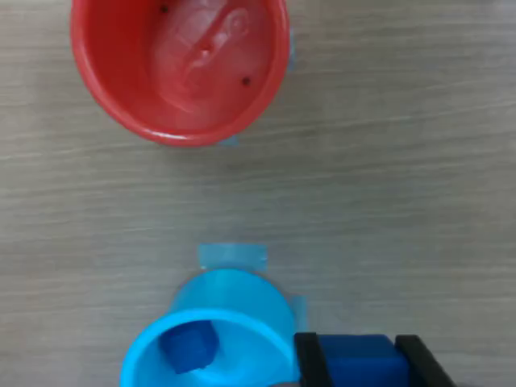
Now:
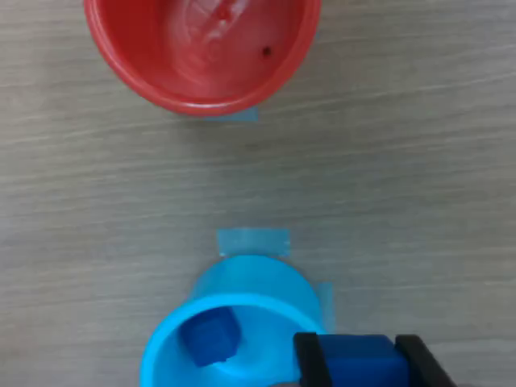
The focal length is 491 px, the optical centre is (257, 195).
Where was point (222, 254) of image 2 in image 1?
[202, 267]
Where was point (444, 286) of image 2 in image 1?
[410, 302]
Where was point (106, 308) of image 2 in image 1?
[92, 315]
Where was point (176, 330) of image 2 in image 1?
[156, 340]
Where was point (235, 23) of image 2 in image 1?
[217, 54]
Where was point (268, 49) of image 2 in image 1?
[247, 79]
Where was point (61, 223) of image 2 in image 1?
[51, 235]
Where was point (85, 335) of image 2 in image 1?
[72, 340]
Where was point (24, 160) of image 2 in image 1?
[17, 174]
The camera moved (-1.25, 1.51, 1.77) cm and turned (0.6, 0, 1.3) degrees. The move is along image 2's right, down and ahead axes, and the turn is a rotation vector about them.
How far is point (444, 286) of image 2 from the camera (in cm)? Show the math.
Same point in image 1: (410, 302)
Lens distortion: small
Corrected for the turn = (410, 302) rotated by (-0.6, 0, -1.3) degrees = (413, 304)
Shift in x = 413 − 444 = -31 px
Pixels from centre = 413 − 257 = 156 px
Depth = (focal length × move right − pixels from centre × move ahead) ÷ shift = (491 × (-1.25) − 156 × 1.77) ÷ (-31) = (-613.75 − 276.12) ÷ (-31) = -889.87 ÷ (-31) = 28.7 cm
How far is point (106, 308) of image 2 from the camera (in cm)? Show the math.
Same point in image 1: (92, 315)
Lens distortion: small
Corrected for the turn = (92, 315) rotated by (-0.6, 0, -1.3) degrees = (94, 324)
Shift in y = 324 − 308 = 16 px
Pixels from centre = 324 − 195 = 129 px
Depth = (focal length × move down − pixels from centre × move ahead) ÷ shift = (491 × 1.51 − 129 × 1.77) ÷ 16 = (741.41 − 228.33) ÷ 16 = 513.08 ÷ 16 = 32.1 cm
